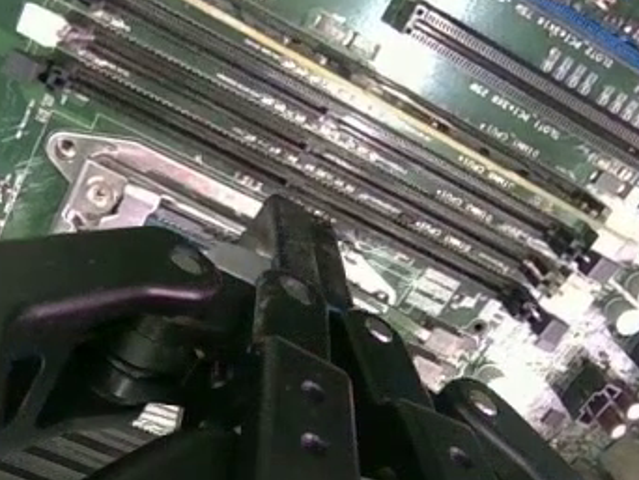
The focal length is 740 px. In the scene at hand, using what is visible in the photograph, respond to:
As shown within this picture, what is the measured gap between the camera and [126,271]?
100mm

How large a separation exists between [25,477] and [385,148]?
150 millimetres

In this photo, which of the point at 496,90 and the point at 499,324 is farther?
the point at 499,324

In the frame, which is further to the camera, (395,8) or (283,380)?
(395,8)

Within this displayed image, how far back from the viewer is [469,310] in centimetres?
22.2

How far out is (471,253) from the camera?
0.211 meters

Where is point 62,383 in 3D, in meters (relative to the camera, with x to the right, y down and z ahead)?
(-0.036, 0.020, 0.101)

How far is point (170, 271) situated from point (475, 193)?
0.118 metres

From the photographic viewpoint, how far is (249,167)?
0.192 metres

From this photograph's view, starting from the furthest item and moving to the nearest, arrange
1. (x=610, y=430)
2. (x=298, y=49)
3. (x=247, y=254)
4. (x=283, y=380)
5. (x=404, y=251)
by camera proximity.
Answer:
(x=610, y=430), (x=404, y=251), (x=298, y=49), (x=247, y=254), (x=283, y=380)

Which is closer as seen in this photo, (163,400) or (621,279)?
(163,400)

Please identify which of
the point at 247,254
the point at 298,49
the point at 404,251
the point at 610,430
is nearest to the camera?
the point at 247,254

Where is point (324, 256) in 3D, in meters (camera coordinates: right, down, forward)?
(0.001, 0.003, 0.145)

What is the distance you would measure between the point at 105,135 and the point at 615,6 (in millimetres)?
117

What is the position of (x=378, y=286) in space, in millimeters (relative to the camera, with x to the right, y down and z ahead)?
(16, 13, 213)

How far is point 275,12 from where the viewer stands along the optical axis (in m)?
0.180

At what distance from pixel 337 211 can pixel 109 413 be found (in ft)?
0.355

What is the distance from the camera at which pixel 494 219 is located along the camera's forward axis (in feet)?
0.680

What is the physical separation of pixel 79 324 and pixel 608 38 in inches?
5.78

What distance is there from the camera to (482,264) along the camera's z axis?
8.38 inches

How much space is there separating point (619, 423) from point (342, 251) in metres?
0.102

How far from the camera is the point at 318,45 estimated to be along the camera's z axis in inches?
7.24

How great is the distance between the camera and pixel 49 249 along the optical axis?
0.095m
